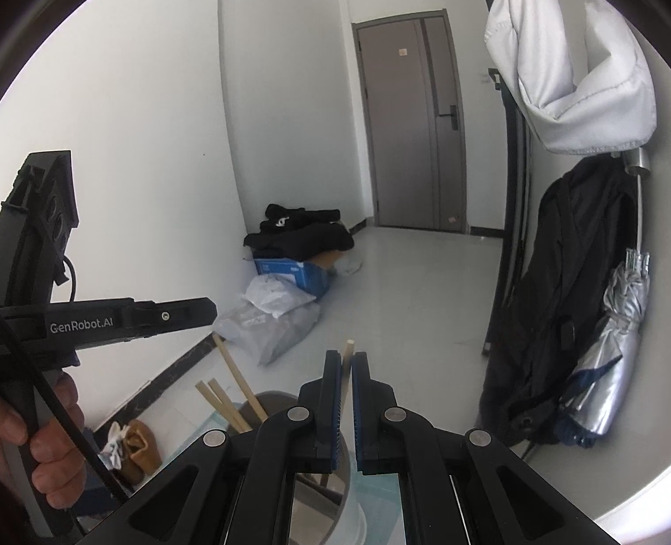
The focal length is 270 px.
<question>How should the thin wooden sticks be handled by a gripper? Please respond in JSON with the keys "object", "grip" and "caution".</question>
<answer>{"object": "thin wooden stick", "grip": "Close the jaws gently around the stick and lift it along its length.", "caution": "Avoid excessive force or sideways bending, as the stick may snap."}</answer>
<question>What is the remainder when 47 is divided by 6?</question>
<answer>The remainder when 47 is divided by 6 is 5.</answer>
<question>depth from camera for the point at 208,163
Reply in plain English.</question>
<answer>The distance from the camera to the point at 208,163 comes out to 105 cm.</answer>
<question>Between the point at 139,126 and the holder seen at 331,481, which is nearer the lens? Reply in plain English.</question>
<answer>The nearer to the camera, of the holder seen at 331,481 and the point at 139,126, is the holder seen at 331,481.</answer>
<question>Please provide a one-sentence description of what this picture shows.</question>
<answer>A black two-jaw gripper is positioned over a round container holding thin wooden sticks, in a white-walled room with a closed door, a pile of belongings on the floor and items hanging on the right.</answer>
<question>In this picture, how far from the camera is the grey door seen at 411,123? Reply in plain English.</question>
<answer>The camera sees the grey door seen at 411,123 at a depth of 198 cm.</answer>
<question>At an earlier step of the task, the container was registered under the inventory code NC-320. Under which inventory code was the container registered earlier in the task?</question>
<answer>The container was registered under the inventory code NC-320.</answer>
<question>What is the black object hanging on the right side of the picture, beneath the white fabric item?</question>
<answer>A black bag or garment</answer>
